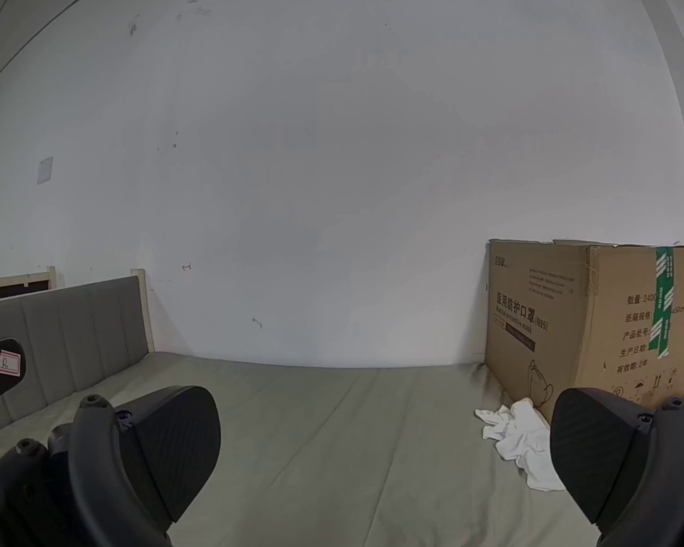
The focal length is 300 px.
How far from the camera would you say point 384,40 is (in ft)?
3.31

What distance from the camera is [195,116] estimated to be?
1.15 meters

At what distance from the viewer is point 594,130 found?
3.014 feet

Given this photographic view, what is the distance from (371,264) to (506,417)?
2.328 feet

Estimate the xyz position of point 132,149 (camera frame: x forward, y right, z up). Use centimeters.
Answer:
(120.8, -108.3, 58.9)

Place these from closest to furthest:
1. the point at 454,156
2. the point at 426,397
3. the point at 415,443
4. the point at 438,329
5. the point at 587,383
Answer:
the point at 587,383, the point at 415,443, the point at 426,397, the point at 454,156, the point at 438,329

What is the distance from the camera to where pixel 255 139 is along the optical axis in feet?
3.70

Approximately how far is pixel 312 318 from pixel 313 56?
1105 millimetres

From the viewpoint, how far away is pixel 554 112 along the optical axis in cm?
94.3

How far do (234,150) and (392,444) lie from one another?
119.6 centimetres

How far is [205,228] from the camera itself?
3.930 ft

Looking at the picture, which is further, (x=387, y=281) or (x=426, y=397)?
(x=387, y=281)

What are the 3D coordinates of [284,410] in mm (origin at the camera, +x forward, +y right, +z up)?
(841, -182, -410)

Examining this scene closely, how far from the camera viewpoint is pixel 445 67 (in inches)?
39.01

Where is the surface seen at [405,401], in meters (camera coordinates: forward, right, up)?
(0.867, 0.186, -0.401)

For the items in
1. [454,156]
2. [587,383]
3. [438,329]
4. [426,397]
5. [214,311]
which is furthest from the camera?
[214,311]

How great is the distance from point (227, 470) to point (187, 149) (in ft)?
4.05

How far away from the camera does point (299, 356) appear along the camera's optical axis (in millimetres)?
1204

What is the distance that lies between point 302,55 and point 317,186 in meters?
0.61

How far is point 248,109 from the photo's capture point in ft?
3.66

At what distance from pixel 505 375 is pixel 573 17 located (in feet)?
5.97

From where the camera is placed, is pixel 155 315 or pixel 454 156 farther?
pixel 155 315

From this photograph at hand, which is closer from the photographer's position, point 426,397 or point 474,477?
point 474,477
